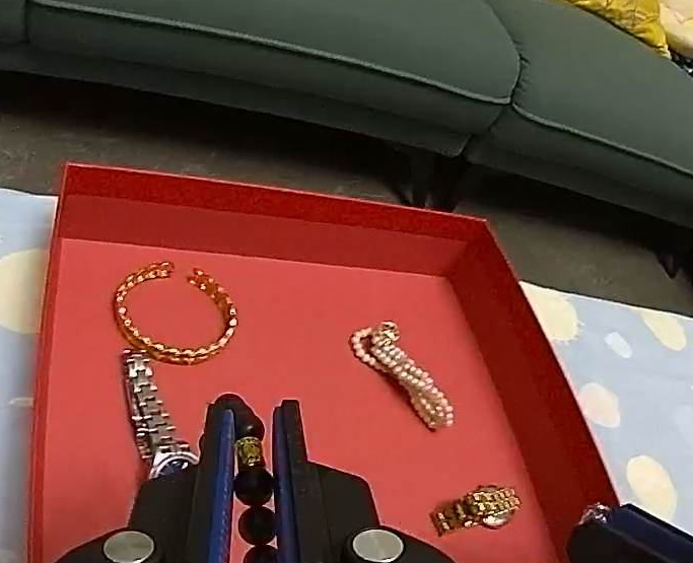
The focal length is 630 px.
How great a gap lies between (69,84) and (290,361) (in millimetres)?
970

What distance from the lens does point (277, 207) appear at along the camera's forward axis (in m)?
0.320

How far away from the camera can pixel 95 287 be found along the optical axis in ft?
0.937

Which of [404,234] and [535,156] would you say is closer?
[404,234]

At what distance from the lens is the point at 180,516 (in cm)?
8.4

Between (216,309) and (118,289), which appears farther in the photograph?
(216,309)

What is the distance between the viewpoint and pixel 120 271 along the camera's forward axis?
0.298 meters

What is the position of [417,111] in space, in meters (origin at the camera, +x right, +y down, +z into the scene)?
(0.106, -0.243, 0.882)

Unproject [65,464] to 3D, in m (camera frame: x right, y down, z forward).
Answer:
(-0.108, 0.073, 0.221)

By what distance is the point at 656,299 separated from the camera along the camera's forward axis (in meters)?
1.284

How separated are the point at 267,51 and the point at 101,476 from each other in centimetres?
65.5

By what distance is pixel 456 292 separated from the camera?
0.383 meters

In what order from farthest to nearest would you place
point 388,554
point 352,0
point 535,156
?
point 535,156 → point 352,0 → point 388,554

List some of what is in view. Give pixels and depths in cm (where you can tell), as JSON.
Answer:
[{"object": "dark bead bracelet", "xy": [254, 519]}, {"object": "red tray", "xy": [549, 368], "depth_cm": 30.5}, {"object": "orange bangle", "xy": [176, 317]}, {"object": "silver watch", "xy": [152, 414], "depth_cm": 24.4}, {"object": "gold watch", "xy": [476, 509], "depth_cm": 26.8}]

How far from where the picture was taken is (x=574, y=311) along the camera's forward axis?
16.68 inches

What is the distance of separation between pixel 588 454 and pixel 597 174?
0.866 meters

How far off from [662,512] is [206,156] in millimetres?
900

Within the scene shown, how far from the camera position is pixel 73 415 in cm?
23.7
